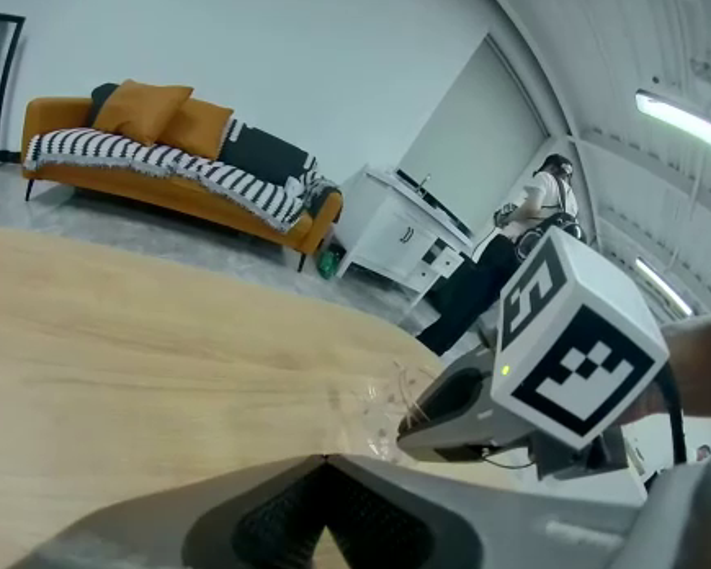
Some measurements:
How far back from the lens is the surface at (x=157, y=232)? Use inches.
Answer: The surface at (x=157, y=232) sits about 40.6 inches away.
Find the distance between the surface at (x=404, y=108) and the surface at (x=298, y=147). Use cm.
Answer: It's about 87.0 centimeters.
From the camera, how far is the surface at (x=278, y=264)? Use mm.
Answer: Close to 1473 millimeters.
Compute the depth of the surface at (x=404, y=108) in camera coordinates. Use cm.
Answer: It's about 176.2 centimeters away.
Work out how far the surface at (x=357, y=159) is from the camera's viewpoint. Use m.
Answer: That's 1.859 meters.
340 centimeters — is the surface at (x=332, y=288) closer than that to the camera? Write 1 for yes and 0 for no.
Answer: 1
